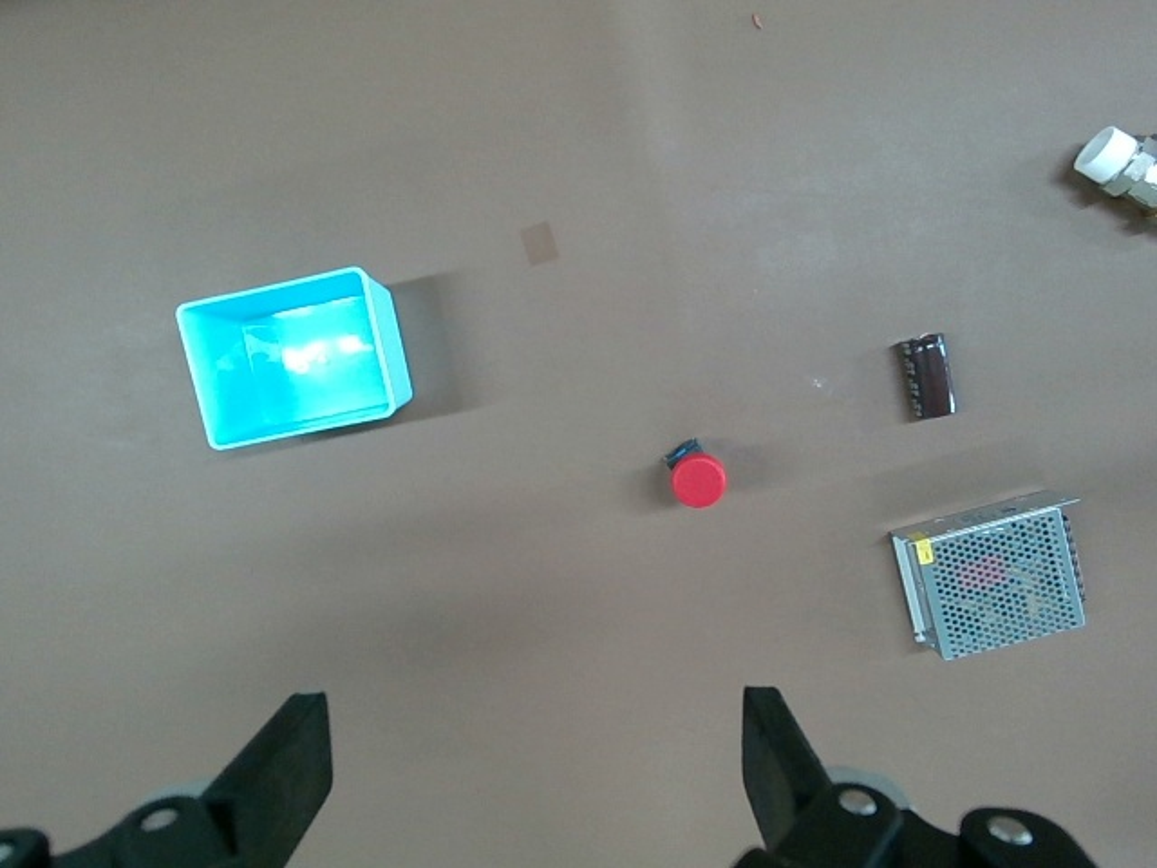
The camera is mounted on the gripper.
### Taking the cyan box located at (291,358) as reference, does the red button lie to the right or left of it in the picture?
right

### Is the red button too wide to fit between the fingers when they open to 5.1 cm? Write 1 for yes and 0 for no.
0

